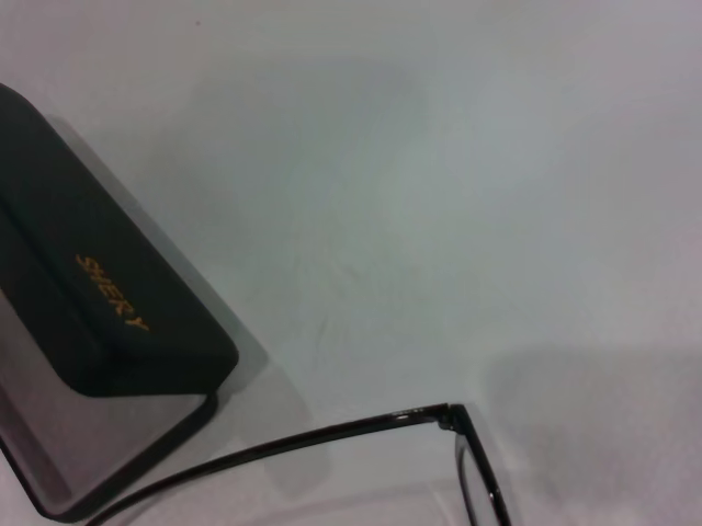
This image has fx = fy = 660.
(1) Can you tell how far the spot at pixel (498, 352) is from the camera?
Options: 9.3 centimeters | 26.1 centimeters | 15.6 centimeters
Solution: 26.1 centimeters
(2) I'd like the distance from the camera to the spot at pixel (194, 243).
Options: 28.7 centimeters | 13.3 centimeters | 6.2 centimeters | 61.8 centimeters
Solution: 28.7 centimeters
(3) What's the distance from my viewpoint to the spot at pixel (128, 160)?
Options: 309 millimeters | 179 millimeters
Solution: 309 millimeters
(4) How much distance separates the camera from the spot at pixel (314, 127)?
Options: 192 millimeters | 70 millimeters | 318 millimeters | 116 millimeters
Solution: 318 millimeters
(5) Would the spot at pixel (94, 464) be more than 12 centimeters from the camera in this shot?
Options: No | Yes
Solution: Yes
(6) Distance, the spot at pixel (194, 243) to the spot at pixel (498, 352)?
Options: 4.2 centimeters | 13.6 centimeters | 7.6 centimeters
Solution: 13.6 centimeters
